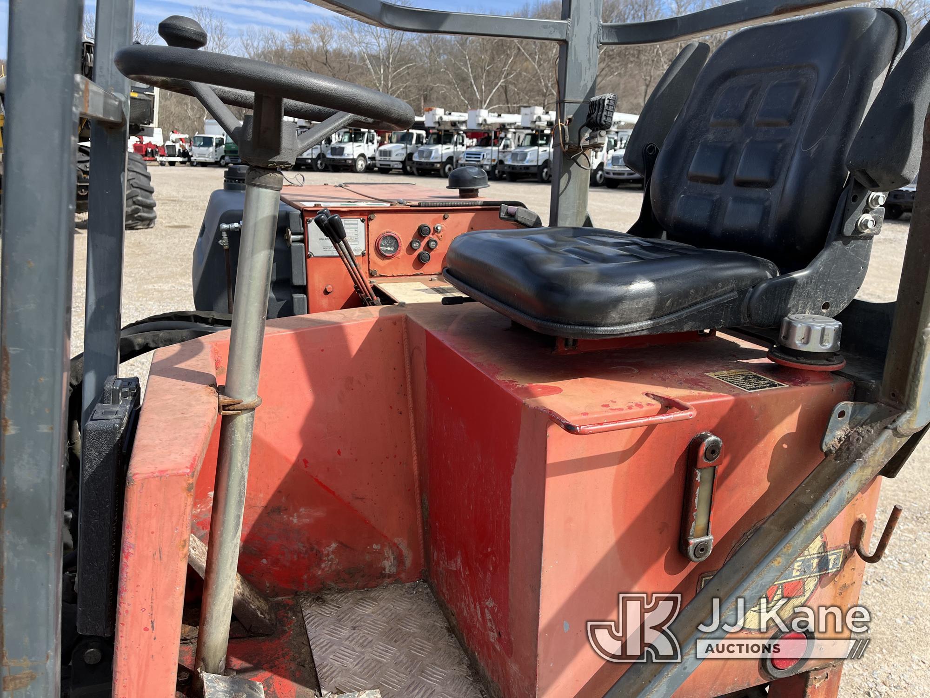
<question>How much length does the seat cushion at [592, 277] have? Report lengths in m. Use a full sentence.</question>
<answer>The longest visible dimension of the seat cushion at [592, 277] is 0.4 m.</answer>
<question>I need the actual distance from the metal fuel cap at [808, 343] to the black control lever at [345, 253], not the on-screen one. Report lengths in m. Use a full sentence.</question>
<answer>The segment joining the metal fuel cap at [808, 343] and the black control lever at [345, 253] has a length of 1.0 m.</answer>
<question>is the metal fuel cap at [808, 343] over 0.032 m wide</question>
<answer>yes</answer>
